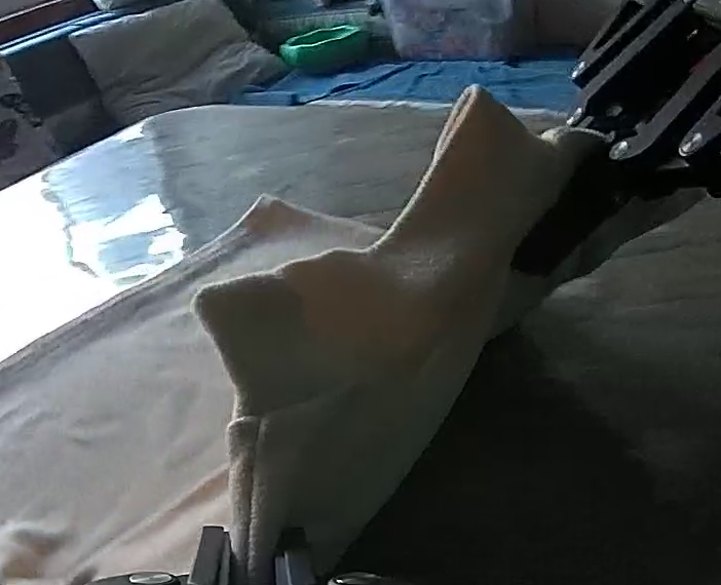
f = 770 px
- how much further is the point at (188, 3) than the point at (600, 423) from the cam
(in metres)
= 2.131
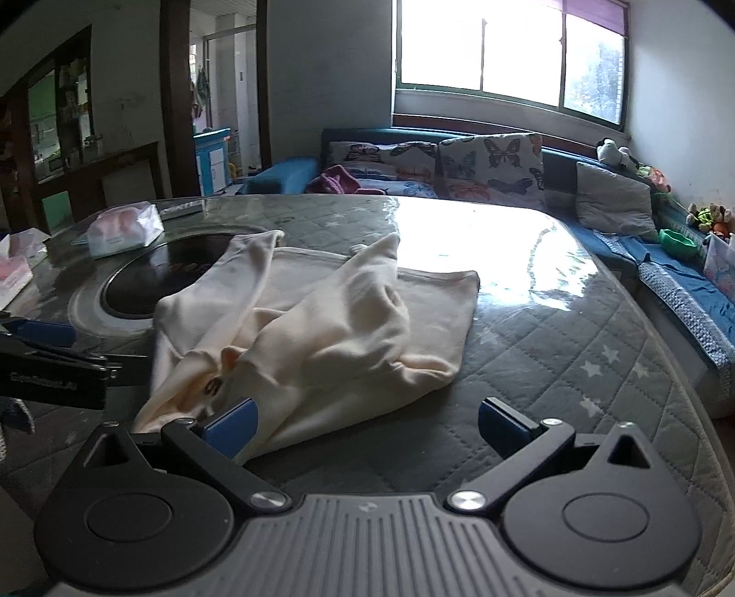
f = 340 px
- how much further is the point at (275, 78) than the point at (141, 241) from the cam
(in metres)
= 1.259
